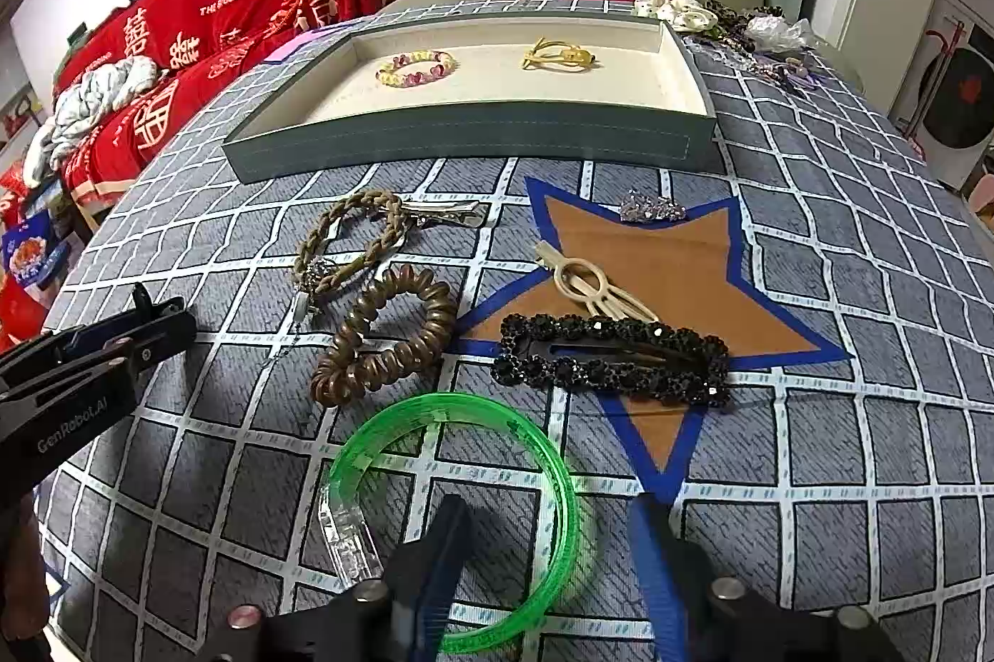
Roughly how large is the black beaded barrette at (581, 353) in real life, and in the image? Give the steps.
Real size ~ 7.9 cm
Endpoints: (500, 345), (728, 369)
Apparent size = sqrt((728 - 500)**2 + (369 - 345)**2) = 229 px
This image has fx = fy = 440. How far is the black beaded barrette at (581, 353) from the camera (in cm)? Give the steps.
Distance = focal length * real size / apparent size = 440 * 7.9 / 229 = 15.2 cm
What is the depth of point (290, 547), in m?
0.120
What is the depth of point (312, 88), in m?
0.251
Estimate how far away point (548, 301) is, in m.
0.161
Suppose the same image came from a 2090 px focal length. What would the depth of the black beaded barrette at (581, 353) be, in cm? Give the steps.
Distance = focal length * real size / apparent size = 2090 * 7.9 / 229 = 72.1 cm
